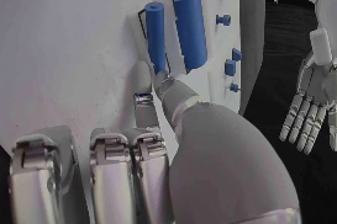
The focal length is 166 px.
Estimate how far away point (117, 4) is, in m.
0.108
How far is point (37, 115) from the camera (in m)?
0.079
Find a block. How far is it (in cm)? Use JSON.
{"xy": [188, 30], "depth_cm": 14.2}
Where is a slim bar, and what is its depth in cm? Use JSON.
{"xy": [154, 37], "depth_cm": 12.2}
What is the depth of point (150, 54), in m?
0.133
